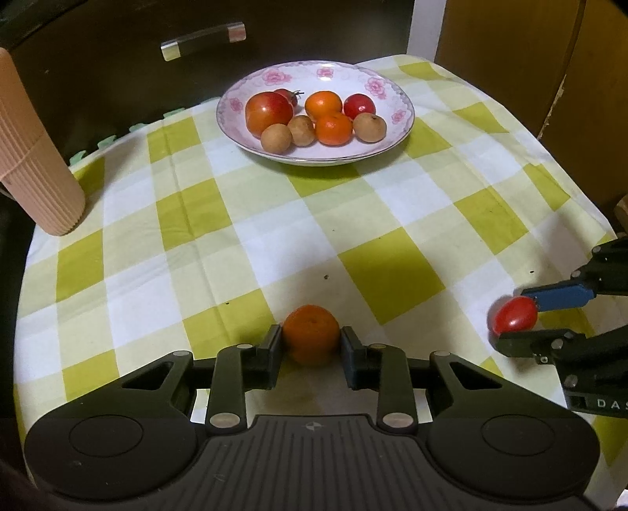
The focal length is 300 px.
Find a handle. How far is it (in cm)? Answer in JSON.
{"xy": [204, 39], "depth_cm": 22.2}
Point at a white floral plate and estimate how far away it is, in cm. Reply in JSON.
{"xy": [392, 91], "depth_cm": 25.7}
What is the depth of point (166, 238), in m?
0.206
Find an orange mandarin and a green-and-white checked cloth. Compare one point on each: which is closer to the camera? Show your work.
Orange mandarin: at (312, 340), depth ~ 14.3 cm
Green-and-white checked cloth: at (274, 220), depth ~ 21.5 cm
Depths: 14.3 < 21.5
Closer to the camera: orange mandarin
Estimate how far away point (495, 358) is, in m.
0.163
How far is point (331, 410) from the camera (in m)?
0.152
